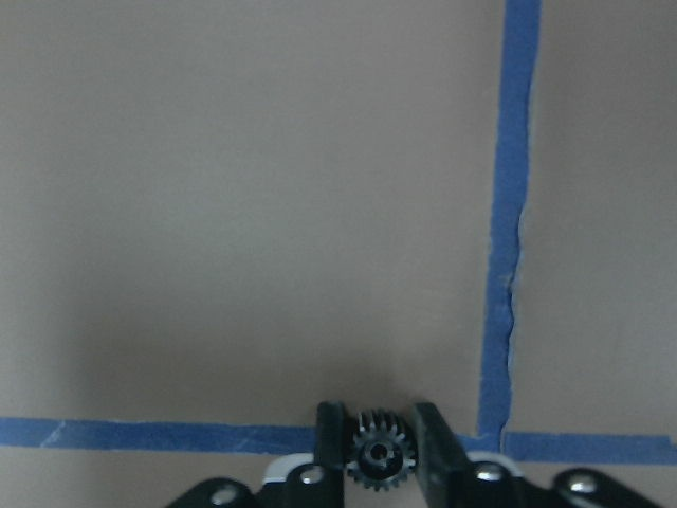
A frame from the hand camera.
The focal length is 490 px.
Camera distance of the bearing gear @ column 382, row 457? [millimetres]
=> 138 mm
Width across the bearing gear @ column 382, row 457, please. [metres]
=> 0.017 m
